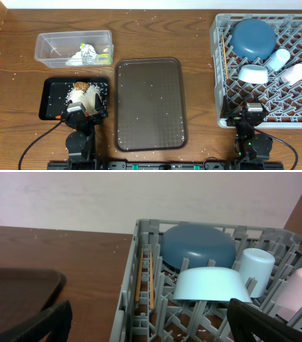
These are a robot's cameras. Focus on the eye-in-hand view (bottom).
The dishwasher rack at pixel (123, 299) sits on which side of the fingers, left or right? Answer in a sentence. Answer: To reach the dishwasher rack at pixel (123, 299), the hand has to go left.
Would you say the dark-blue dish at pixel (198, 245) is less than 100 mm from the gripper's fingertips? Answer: nope
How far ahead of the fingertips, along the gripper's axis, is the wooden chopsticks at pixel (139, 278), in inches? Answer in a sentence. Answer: The approach depth from the fingertips to the wooden chopsticks at pixel (139, 278) is about 8.9 in.
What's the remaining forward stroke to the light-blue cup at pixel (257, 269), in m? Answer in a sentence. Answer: The along-axis distance from the fingertips to the light-blue cup at pixel (257, 269) works out to 0.192 m.
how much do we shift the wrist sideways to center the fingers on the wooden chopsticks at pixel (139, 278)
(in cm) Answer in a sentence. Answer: The arm's lateral step to align the jaws with the wooden chopsticks at pixel (139, 278) is 2.4 cm to the left.
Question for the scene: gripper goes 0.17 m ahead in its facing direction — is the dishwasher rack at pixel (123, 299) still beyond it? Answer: nope
